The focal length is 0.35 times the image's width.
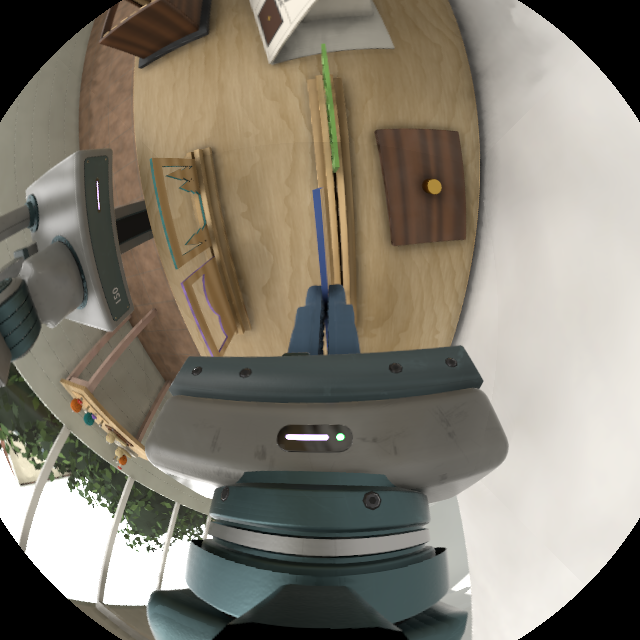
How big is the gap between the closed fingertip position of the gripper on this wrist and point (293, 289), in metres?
0.243

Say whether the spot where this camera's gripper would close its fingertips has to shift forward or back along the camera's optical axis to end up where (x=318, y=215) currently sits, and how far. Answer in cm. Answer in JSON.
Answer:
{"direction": "back", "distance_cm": 4.7}

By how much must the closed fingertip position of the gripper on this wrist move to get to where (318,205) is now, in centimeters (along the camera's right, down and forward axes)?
(-0.6, -4.6, -5.0)

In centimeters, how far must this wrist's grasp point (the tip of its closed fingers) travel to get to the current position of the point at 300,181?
23.3

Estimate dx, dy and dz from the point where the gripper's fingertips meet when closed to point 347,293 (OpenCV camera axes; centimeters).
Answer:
(4.1, -2.8, 21.3)

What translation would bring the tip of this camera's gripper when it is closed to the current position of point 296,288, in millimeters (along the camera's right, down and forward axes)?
(-46, -39, 233)

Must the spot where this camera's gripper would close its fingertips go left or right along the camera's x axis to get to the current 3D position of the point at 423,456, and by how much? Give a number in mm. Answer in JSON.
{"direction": "right", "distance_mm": 20}

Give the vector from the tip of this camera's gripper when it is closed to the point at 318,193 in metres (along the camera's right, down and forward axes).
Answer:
(-0.006, -0.052, -0.054)

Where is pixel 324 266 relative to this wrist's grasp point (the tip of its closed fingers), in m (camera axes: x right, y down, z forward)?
(-0.002, -0.016, -0.029)

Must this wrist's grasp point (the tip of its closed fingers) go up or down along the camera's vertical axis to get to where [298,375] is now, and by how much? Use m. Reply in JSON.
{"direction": "down", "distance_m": 0.034}

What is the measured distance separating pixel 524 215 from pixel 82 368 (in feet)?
6.742

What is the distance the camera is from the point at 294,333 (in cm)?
11.2

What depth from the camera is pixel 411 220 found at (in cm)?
30.5

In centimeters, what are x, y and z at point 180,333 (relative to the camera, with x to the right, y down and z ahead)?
(-107.1, 10.4, 151.4)

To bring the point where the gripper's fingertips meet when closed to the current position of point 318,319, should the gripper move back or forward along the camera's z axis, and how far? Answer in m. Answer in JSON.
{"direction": "back", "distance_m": 0.042}

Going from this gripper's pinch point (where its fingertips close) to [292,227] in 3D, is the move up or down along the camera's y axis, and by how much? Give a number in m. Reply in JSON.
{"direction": "up", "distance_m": 0.129}

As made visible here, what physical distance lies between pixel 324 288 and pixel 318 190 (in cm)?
6.0

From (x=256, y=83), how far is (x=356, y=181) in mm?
231

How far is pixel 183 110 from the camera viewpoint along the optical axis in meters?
0.208

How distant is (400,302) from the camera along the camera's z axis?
40.4cm
